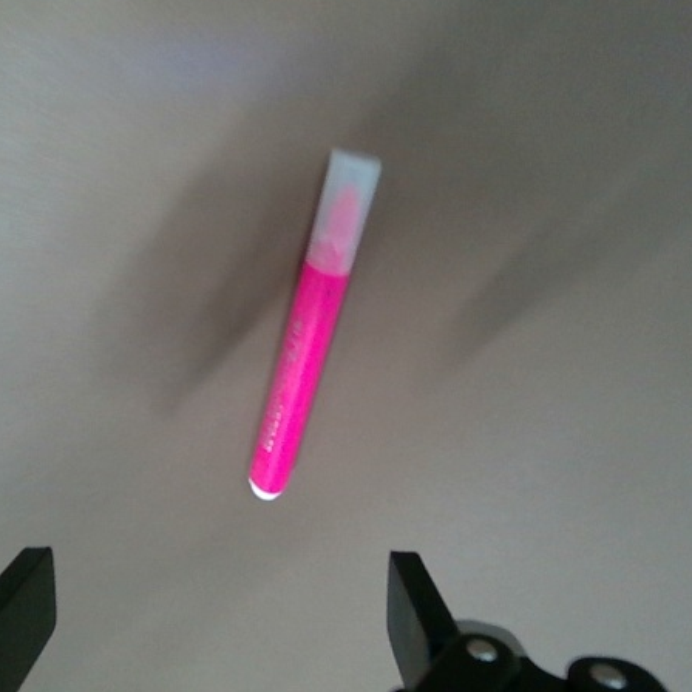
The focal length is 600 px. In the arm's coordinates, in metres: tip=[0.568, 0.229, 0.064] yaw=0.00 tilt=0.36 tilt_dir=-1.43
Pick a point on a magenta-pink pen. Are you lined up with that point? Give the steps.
Magenta-pink pen: at (349, 181)
Where the gripper would land: (225, 420)
Gap right in the image ≈ 0.041 m
Gap up in the image ≈ 0.090 m
Image right, in the arm's axes = (cos(yaw), sin(yaw)) = (cos(0.00), sin(0.00)) = (1.000, 0.000)
Image up, in the arm's axes = (-sin(yaw), cos(yaw)) = (0.000, 1.000)
Move = gap right * image right + gap up * image up = 0.041 * (1.000, 0.000) + 0.090 * (0.000, 1.000) = (0.041, 0.090) m
Target = tip + move = (0.568, 0.229) + (0.041, 0.090) = (0.609, 0.319) m
Length of the move = sqrt(0.041^2 + 0.090^2) = 0.099 m
Lined up (within 0.02 m)? 0.099 >= 0.02, so no
